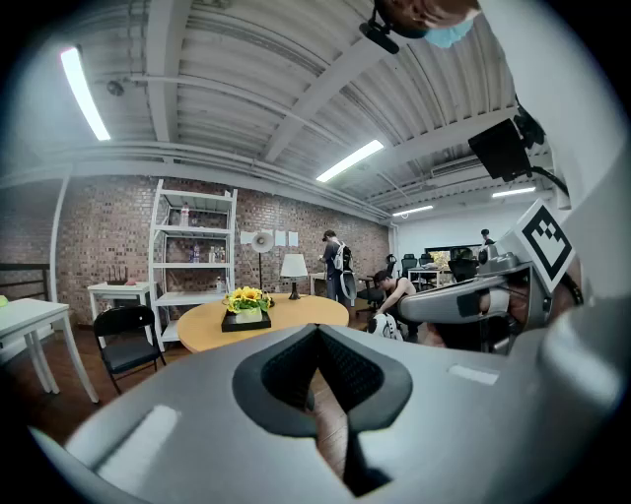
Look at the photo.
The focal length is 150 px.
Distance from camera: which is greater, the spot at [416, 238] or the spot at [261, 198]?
The spot at [416, 238]
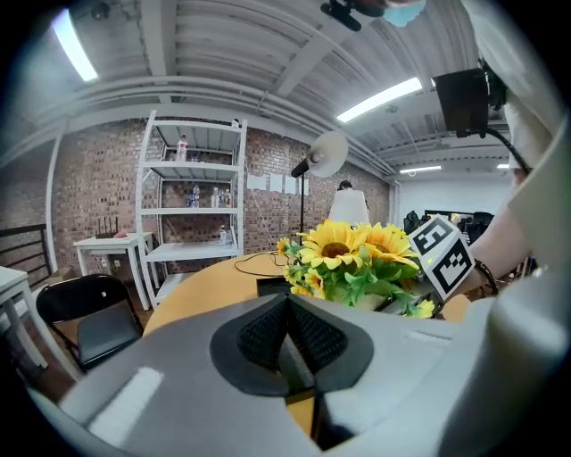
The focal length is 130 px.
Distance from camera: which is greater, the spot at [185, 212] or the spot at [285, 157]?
The spot at [285, 157]
